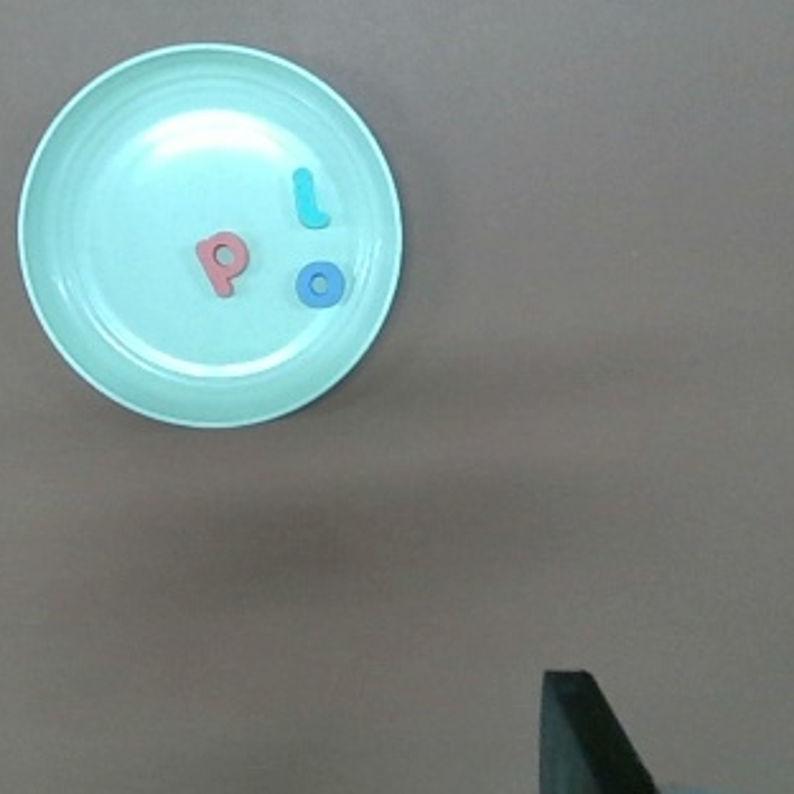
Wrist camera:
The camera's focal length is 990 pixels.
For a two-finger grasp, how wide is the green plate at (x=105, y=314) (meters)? 0.198 m
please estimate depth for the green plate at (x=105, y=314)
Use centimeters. 52.8 cm
